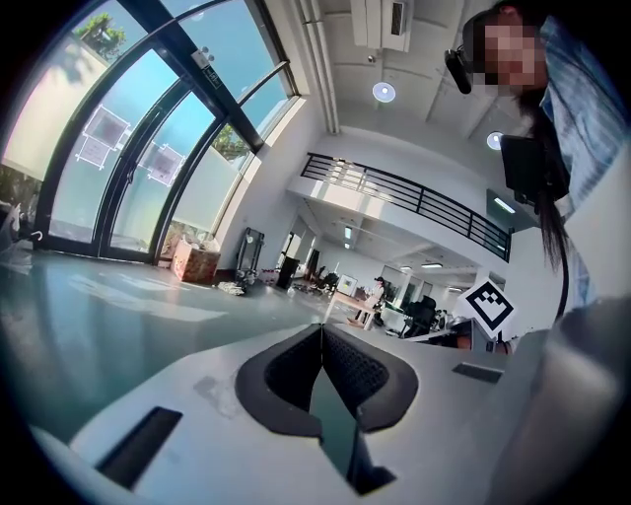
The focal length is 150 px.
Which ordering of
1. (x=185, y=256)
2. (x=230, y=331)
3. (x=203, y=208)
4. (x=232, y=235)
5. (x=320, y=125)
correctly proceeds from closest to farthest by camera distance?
1. (x=230, y=331)
2. (x=185, y=256)
3. (x=203, y=208)
4. (x=232, y=235)
5. (x=320, y=125)

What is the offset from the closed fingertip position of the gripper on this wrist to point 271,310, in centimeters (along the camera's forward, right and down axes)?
(216.1, -79.8, 90.0)

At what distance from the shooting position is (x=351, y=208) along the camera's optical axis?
323.2cm

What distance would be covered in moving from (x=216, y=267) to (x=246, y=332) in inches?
55.31

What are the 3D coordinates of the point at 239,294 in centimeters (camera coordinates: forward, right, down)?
(219.8, -131.4, 69.6)

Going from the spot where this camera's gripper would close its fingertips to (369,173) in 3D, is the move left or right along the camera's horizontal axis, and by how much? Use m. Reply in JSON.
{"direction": "right", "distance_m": 1.243}

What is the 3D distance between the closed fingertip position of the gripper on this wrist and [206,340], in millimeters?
1489

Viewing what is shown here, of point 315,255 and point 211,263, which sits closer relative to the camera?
point 211,263

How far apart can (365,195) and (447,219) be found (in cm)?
212.9

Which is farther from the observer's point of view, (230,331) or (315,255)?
(315,255)

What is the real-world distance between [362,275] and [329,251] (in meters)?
1.751

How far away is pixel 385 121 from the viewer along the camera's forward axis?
3246 millimetres

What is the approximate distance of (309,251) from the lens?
6584mm

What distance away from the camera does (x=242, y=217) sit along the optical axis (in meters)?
2.628

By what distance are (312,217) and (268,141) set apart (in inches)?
141.20

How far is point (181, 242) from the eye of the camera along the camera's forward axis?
1.702 meters

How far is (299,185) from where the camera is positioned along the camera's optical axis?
3.526 meters

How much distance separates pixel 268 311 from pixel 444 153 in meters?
5.487

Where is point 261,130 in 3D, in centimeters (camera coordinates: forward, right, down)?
(244.6, -119.4, -246.2)

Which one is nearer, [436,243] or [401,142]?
[436,243]

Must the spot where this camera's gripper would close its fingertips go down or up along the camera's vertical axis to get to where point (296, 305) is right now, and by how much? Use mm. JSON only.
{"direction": "down", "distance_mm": 1098}

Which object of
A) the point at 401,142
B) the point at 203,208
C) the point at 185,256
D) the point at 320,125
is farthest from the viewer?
the point at 320,125

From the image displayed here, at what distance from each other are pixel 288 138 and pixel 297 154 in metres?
0.582

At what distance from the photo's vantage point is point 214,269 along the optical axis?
2.193 meters

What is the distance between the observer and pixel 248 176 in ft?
8.169

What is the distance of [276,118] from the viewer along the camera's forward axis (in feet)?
8.435

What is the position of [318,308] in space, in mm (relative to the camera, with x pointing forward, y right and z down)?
(3610, -38, 1424)
